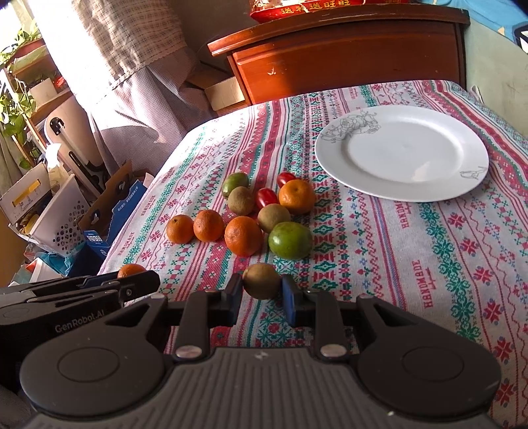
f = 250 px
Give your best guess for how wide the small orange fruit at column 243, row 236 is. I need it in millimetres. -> About 33 mm across.
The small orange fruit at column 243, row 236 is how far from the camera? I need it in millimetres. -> Somewhere near 194 mm.
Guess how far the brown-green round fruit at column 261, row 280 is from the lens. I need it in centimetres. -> About 13.4 cm.
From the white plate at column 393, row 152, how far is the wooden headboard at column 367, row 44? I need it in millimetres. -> It's about 243 mm.
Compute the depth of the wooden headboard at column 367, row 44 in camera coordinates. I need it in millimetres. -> Approximately 308 mm.
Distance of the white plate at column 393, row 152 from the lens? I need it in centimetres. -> Maybe 23.2 cm.
